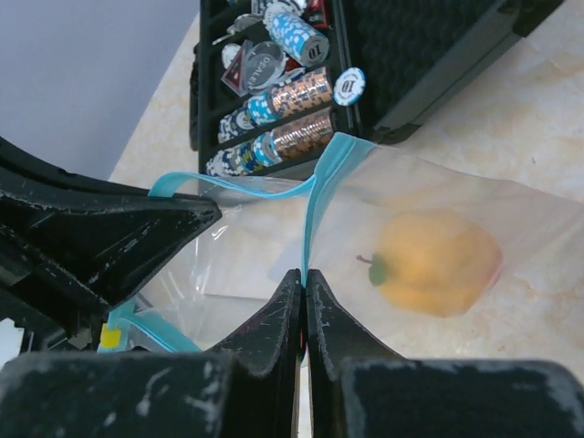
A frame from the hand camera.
Question: Depth-wise, how much farther is the spot at pixel 257,99 than the spot at pixel 258,317 (cm)? No need to be exact. Digits only.
Answer: 35

Question: Does the stacked poker chips at pixel 294,96 sit beyond the 33 centimeters mark from the camera? Write 1 for yes and 0 for no.
Answer: 1

Question: Give the depth of the spot at pixel 79,267 relative to the camera. Answer in cm. No need to be exact. Digits only.
Answer: 21

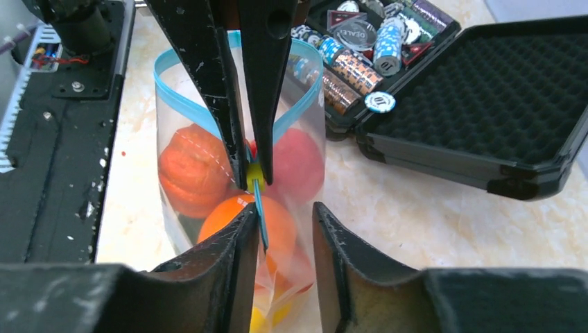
Question: Does the spot at pixel 333,127 sit beyond the 25 centimeters mark from the camera? Write 1 for yes and 0 for no.
Answer: 1

Question: Give the depth of the spot at pixel 60,102 relative to the camera. Answer in cm. No need to be exact. Digits only.
Answer: 40

